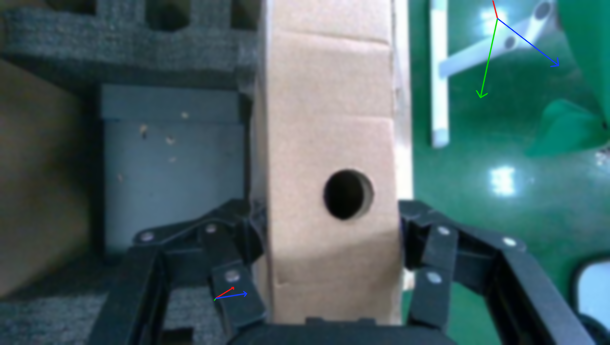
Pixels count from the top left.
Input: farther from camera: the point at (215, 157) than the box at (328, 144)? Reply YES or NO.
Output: YES
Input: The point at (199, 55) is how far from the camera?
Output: approximately 303 millimetres
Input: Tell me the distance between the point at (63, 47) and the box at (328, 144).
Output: approximately 298 millimetres
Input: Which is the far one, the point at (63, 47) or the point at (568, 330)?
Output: the point at (63, 47)
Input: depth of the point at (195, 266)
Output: approximately 107 millimetres
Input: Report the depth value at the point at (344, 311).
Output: approximately 116 millimetres
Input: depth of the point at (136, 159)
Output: approximately 379 millimetres
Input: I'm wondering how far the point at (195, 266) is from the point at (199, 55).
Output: approximately 254 millimetres
